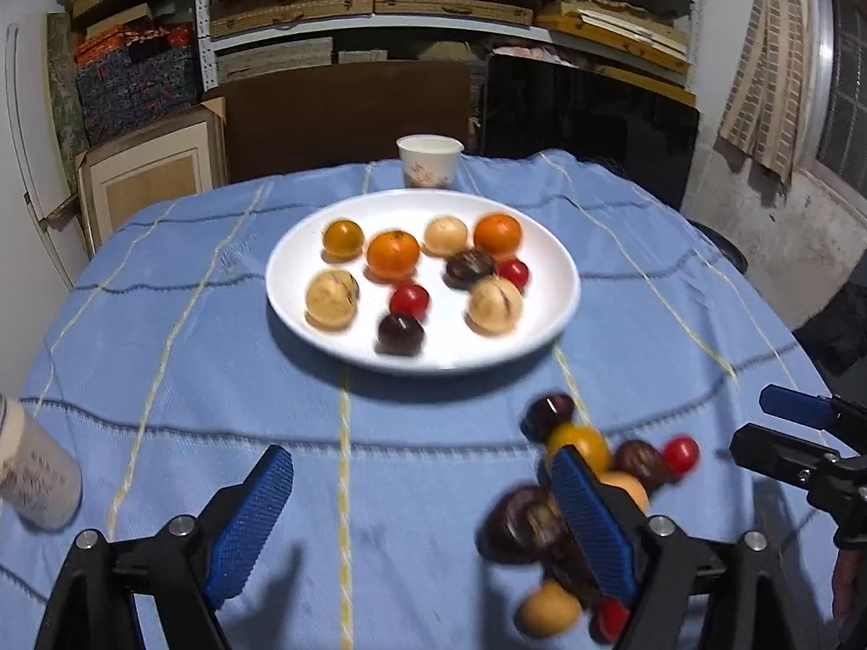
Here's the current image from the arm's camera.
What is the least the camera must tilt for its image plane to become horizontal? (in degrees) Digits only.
46
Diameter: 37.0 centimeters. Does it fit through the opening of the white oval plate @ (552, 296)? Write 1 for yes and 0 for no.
0
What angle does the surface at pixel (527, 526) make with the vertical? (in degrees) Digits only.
83
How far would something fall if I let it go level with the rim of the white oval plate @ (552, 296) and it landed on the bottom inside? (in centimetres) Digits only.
3.3
